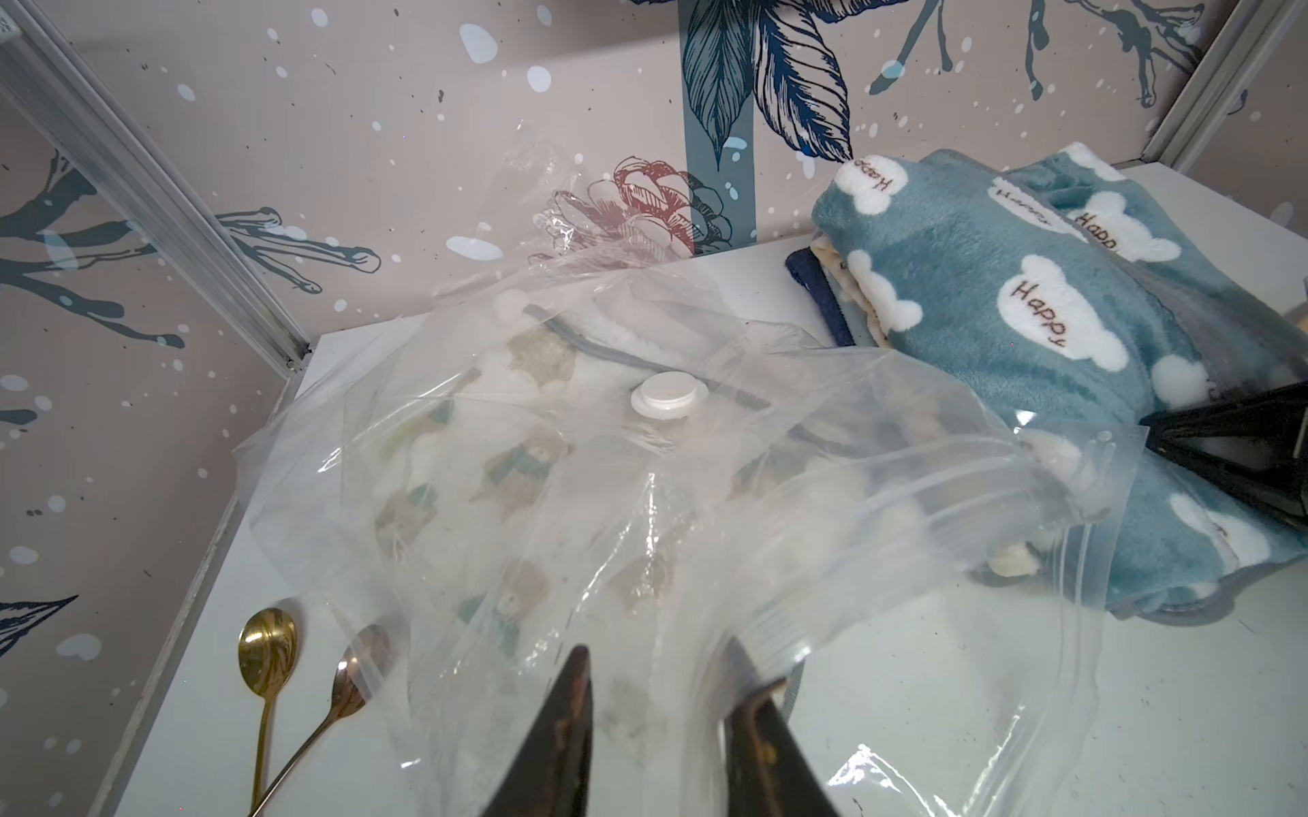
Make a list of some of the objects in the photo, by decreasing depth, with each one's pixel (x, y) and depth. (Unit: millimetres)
1. gold spoon: [268, 645], 333 mm
2. gold spoon: [351, 691], 318 mm
3. blue fleece blanket: [1057, 286], 311 mm

